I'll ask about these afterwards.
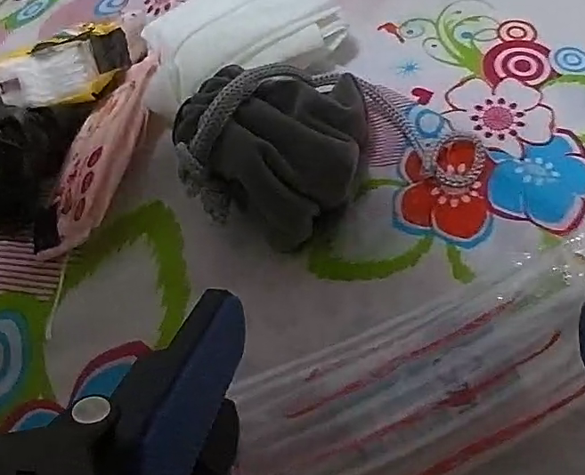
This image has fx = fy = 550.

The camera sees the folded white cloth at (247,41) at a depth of 0.186 m.
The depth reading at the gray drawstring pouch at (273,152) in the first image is 0.150 m.
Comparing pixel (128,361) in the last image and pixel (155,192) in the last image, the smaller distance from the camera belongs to pixel (128,361) in the last image.
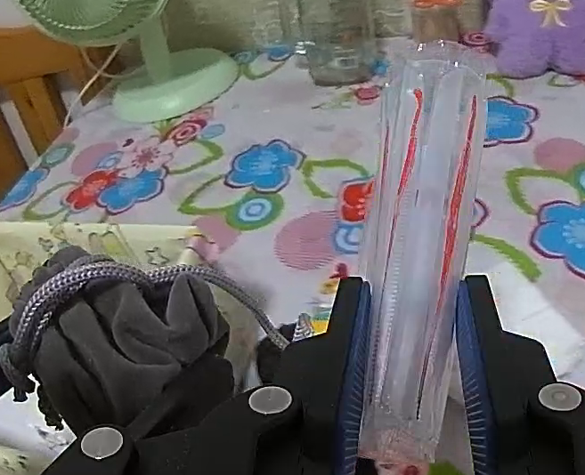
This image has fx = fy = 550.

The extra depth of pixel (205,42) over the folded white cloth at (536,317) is 0.474 m.
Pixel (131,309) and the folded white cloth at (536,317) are 0.226 m apart.
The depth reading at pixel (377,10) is 0.667 m.
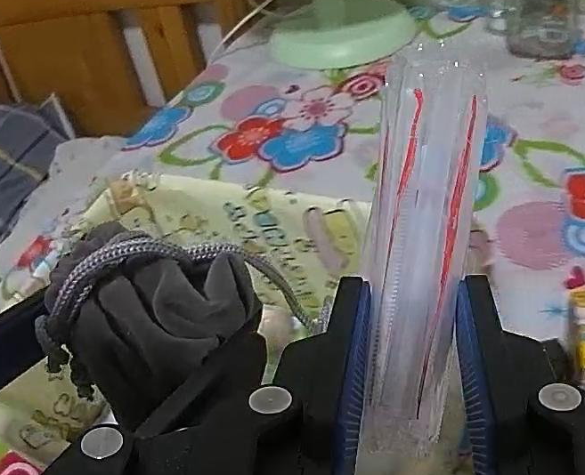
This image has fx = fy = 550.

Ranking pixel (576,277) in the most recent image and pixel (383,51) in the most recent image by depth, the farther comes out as pixel (383,51) in the most recent image.
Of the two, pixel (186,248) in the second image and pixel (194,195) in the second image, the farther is pixel (194,195) in the second image.
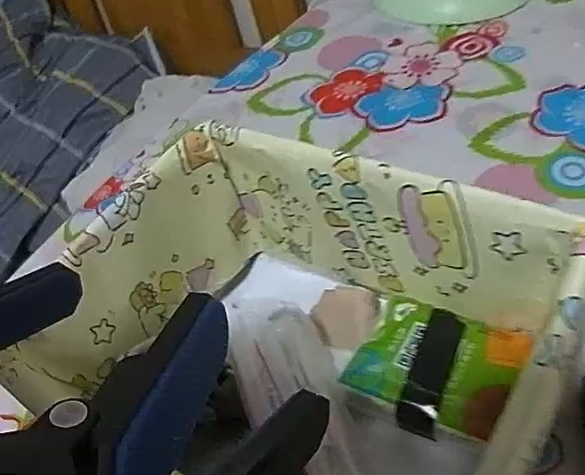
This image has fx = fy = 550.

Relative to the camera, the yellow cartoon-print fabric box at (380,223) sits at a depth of 0.234 m.
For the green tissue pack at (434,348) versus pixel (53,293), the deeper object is the green tissue pack at (434,348).
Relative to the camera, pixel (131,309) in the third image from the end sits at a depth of 0.135 m.
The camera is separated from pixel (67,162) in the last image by 0.859 m.
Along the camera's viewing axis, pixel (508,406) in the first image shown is 0.121 m out.
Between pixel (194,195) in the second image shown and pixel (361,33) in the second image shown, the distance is 0.254 m.
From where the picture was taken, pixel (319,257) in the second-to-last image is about 0.264 m away.
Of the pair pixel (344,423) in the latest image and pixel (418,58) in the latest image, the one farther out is pixel (418,58) in the latest image.
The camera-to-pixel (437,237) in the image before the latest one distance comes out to 0.120 m.
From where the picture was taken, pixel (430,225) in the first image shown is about 0.158 m away.
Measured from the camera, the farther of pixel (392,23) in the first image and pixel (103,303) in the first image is pixel (392,23) in the first image.
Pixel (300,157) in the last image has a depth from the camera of 0.238 m.
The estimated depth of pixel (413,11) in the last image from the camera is 0.499 m.
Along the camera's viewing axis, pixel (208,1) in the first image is 0.222 m out.
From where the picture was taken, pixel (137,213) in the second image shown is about 0.496 m away.
